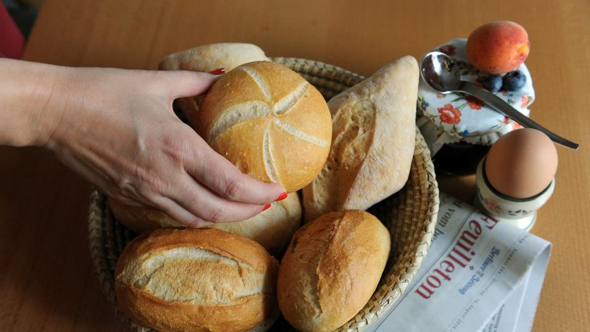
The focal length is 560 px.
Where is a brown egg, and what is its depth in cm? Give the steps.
Position in the image: (522, 163)
Edges: (490, 184), (552, 142)
Size in the image = sqrt((552 - 490)^2 + (184 - 142)^2) = 75 px
Actual size: about 4.5 cm
Distance from the camera = focal length * actual size / size in the image = 560 * 4.5 / 75 = 33.6 cm
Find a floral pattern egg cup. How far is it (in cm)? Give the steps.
Position in the image: (507, 203)
Edges: (477, 191), (536, 211)
Size in the image = sqrt((536 - 477)^2 + (211 - 191)^2) = 62 px
Actual size: about 4.0 cm
Distance from the camera = focal length * actual size / size in the image = 560 * 4.0 / 62 = 36.1 cm
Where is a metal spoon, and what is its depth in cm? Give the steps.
Position in the image: (454, 83)
Edges: (421, 63), (577, 149)
Size in the image = sqrt((577 - 421)^2 + (149 - 63)^2) = 178 px
Actual size: about 12.2 cm
Distance from the camera = focal length * actual size / size in the image = 560 * 12.2 / 178 = 38.4 cm
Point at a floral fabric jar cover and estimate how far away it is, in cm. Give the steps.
Position in the image: (467, 108)
Edges: (419, 115), (533, 93)
Size in the image = sqrt((533 - 419)^2 + (115 - 93)^2) = 116 px
Actual size: about 7.8 cm
Distance from the camera = focal length * actual size / size in the image = 560 * 7.8 / 116 = 37.7 cm
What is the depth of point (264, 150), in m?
0.31
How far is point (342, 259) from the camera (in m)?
0.30
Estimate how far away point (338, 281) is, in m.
0.30
